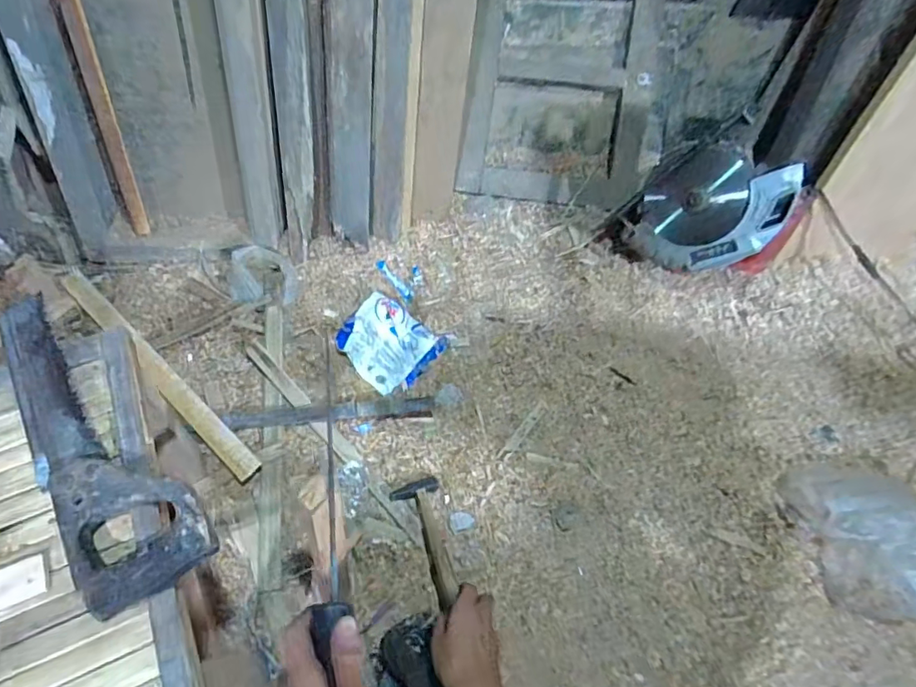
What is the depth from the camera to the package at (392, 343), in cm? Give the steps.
Edges: (356, 309), (424, 370)
Actual size across the line of sight ~ 15.3 cm
Apparent size = sqrt((424 - 356)**2 + (370 - 309)**2) = 91 px
Focal length ~ 530 px
Distance = focal length * actual size / apparent size = 530 * 15.3 / 91 = 89.1 cm
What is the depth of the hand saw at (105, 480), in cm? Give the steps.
Edges: (17, 300), (162, 592)
Actual size across the line of sight ~ 26.6 cm
Apparent size = sqrt((162 - 17)**2 + (592 - 300)**2) = 326 px
Distance = focal length * actual size / apparent size = 530 * 26.6 / 326 = 43.2 cm
